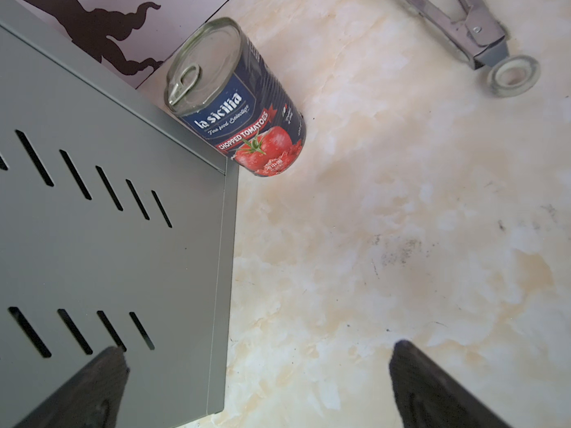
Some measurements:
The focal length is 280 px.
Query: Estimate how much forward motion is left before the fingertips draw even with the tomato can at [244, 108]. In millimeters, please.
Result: Approx. 138 millimeters
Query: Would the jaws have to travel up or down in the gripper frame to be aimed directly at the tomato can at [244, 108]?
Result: Up
